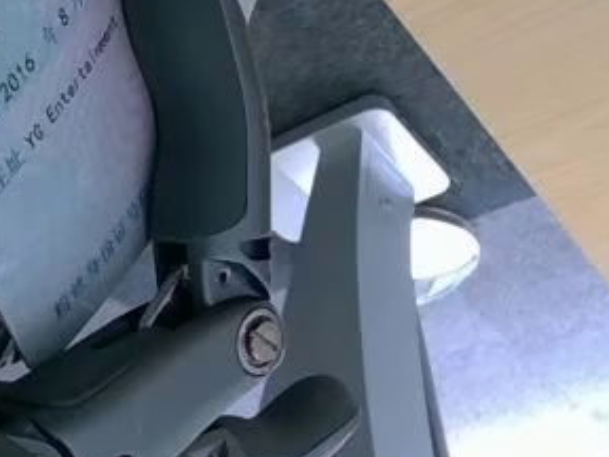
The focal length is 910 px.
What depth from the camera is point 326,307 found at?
1.319 m

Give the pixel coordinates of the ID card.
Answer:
[28,60]

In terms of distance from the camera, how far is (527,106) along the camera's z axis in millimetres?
320

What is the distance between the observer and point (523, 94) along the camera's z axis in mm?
314

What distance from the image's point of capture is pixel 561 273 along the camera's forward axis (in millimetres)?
1981

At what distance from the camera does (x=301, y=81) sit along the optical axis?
1.385 meters

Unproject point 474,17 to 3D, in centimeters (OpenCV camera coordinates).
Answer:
(5.1, -6.4, 28.2)

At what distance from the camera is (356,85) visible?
1405 mm

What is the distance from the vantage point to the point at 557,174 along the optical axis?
355 mm

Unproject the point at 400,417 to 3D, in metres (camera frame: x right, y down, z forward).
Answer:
(0.127, 0.259, 1.300)

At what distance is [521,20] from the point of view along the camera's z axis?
28.4cm
